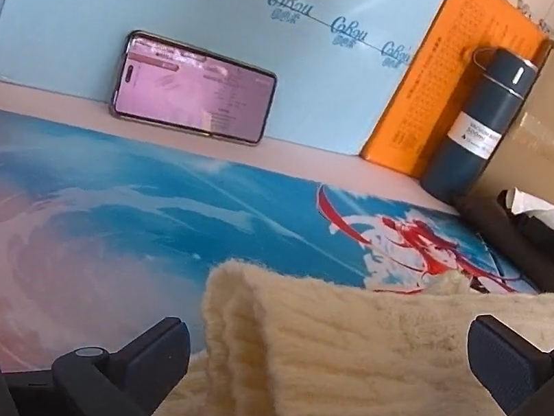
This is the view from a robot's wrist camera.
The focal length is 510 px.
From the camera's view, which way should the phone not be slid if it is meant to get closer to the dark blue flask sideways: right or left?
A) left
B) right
A
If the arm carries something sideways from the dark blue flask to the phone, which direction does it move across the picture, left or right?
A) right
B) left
B
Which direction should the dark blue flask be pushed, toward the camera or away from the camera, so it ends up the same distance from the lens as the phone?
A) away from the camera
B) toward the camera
B
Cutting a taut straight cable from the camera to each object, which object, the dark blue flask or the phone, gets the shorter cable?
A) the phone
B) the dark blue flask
A
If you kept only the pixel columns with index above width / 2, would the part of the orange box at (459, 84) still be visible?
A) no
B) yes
B
